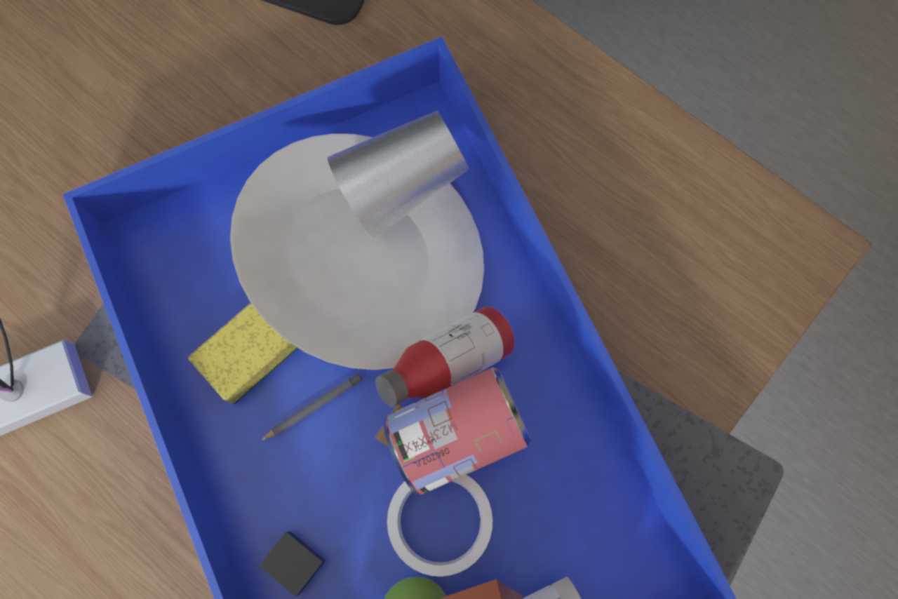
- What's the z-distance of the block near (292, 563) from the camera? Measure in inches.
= 29.7
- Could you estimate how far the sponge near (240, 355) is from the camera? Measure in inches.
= 31.0
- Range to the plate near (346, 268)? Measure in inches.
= 31.7
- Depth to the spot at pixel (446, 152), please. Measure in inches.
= 29.8
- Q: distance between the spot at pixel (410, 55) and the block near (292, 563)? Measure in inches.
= 19.7
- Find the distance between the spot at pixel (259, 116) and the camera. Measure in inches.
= 31.9
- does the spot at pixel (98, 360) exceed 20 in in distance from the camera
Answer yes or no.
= yes
